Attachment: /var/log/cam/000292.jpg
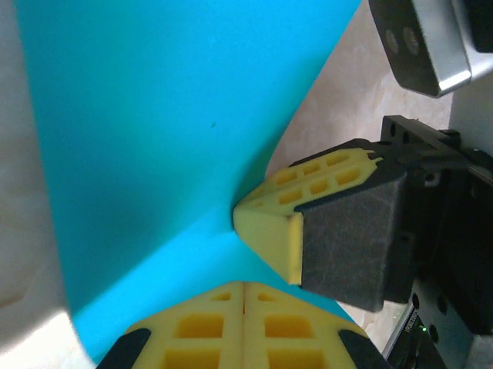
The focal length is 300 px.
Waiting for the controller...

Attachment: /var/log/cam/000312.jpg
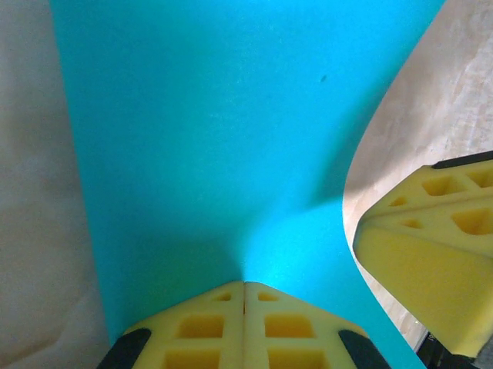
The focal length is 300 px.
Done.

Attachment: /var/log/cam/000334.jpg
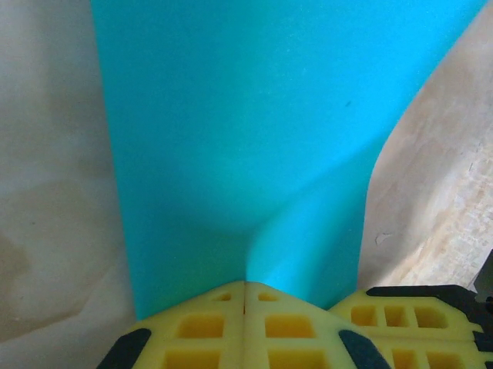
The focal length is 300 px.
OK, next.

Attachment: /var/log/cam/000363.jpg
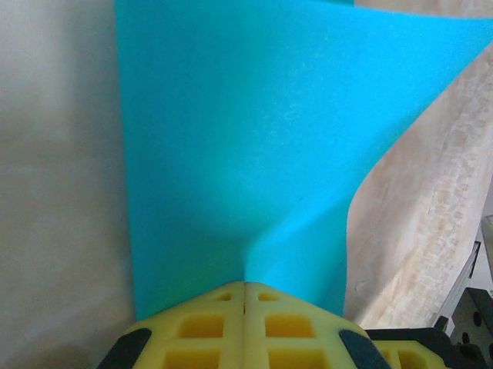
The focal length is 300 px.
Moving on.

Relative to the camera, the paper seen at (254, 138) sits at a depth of eight centimetres.
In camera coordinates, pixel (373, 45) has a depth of nine centimetres.
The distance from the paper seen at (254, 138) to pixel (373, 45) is five centimetres.
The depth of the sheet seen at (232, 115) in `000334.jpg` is seven centimetres.
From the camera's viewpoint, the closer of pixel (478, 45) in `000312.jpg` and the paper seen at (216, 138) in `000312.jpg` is the paper seen at (216, 138) in `000312.jpg`.
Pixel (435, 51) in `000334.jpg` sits twelve centimetres from the camera.
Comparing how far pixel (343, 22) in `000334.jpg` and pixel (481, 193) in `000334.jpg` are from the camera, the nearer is pixel (343, 22) in `000334.jpg`.
